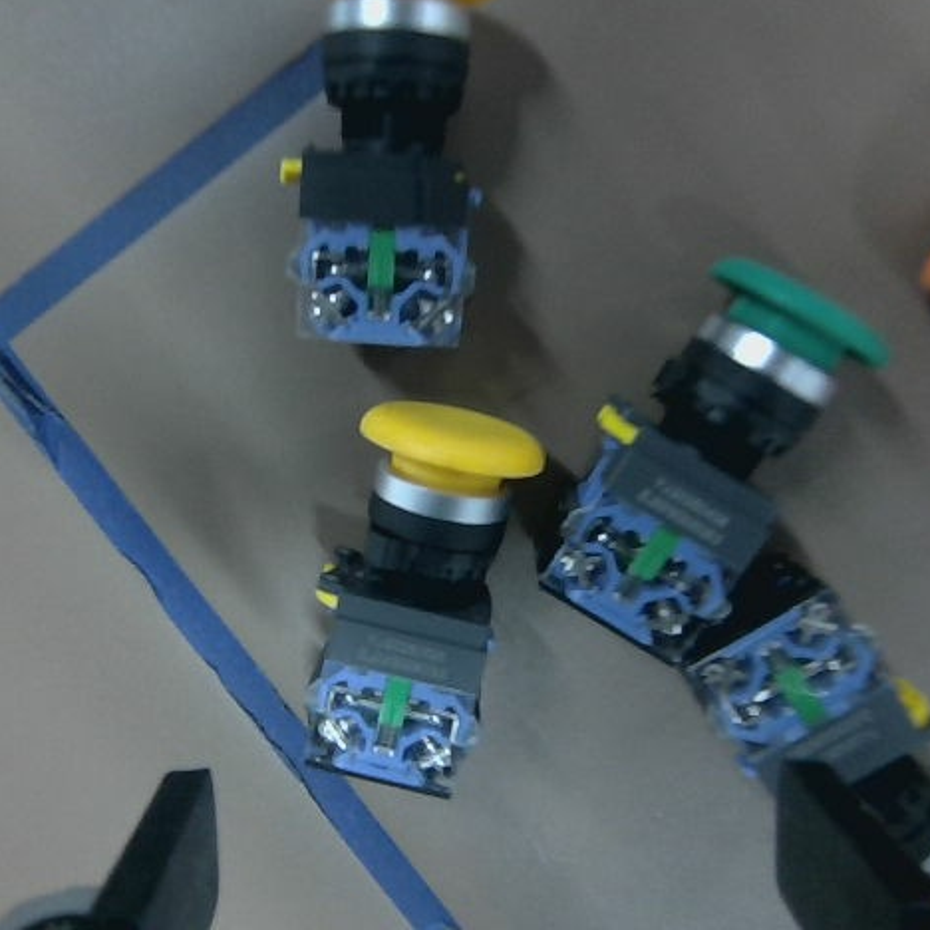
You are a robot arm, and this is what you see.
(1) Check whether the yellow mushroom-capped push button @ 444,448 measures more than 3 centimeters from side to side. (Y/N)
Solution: N
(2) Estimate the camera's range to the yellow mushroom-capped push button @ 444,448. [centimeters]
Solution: Approx. 17.8 centimeters
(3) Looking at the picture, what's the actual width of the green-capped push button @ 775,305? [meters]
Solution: Approx. 0.012 meters
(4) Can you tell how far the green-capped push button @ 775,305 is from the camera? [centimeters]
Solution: Approx. 17.3 centimeters
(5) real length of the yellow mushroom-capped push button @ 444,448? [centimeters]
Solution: Approx. 3.7 centimeters
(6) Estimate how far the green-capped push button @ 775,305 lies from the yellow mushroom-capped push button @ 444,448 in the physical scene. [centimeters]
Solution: Approx. 6.8 centimeters
